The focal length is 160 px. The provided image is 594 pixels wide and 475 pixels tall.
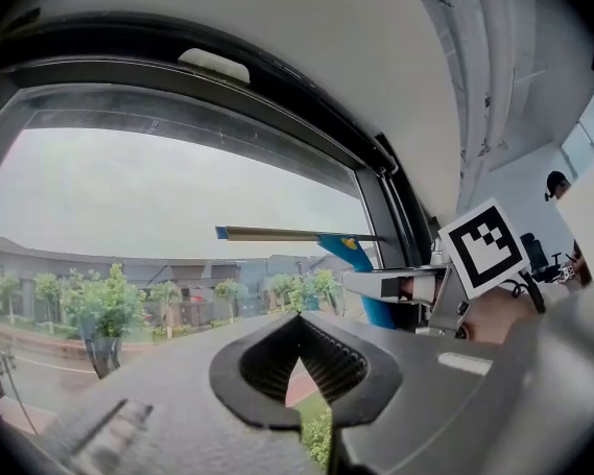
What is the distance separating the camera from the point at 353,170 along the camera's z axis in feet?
1.361

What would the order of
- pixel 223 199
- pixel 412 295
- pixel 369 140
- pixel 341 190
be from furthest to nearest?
pixel 341 190, pixel 369 140, pixel 223 199, pixel 412 295

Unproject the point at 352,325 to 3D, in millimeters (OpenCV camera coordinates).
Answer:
(33, 52, 83)

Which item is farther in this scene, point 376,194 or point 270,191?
point 376,194

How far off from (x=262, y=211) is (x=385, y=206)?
0.300m

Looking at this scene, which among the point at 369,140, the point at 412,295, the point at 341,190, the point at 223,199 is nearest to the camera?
the point at 412,295

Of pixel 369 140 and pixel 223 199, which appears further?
pixel 369 140

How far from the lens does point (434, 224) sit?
149.8 centimetres

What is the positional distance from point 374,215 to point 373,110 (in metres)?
0.279

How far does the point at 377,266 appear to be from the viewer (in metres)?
0.349

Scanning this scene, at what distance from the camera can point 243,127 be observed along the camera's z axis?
0.720 feet

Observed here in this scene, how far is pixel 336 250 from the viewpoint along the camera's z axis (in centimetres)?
19.6

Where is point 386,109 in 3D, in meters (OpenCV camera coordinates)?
(0.235, -0.335, 0.309)

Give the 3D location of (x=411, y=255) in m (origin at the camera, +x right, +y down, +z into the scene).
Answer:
(0.254, 0.040, 0.304)

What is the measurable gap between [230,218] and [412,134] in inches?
23.21

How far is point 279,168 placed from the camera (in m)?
0.253

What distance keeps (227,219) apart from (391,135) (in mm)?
533

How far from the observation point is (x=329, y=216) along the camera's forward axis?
0.990ft

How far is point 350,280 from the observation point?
183mm

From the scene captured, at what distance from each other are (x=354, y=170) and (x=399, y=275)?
36.4 cm

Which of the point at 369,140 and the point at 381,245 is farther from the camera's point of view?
the point at 381,245

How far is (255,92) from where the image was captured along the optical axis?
135 mm

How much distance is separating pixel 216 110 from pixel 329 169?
9.98 inches
